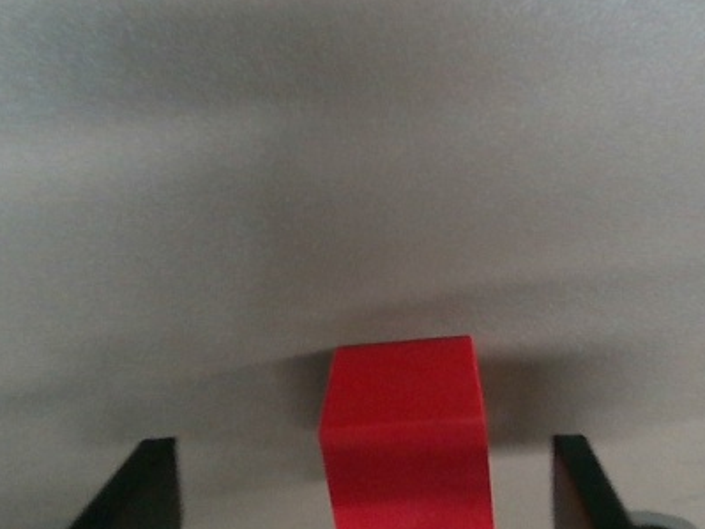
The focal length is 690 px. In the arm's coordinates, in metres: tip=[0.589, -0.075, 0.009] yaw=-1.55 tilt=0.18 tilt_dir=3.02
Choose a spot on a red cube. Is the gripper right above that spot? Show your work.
Red cube: pixel (403, 441)
Where the gripper would land: (365, 453)
Offset right in the picture ≈ 0.009 m
Offset up in the picture ≈ 0.015 m
Picture right, in the arm's axes = (cos(yaw), sin(yaw)) = (cos(-1.55), sin(-1.55)) = (0.021, -1.000)
Picture up, in the arm's axes = (-sin(yaw), cos(yaw)) = (1.000, 0.021)
Move = offset right × picture right + offset up × picture up = 0.009 × (0.021, -1.000) + 0.015 × (1.000, 0.021) = (0.015, -0.009) m
New position = tip + move = (0.589, -0.075) + (0.015, -0.009) = (0.604, -0.084) m
Length of the move = √(0.015² + (-0.009)²) = 0.017 m
Lined up (within 0.02 m)? 0.017 < 0.02, so yes
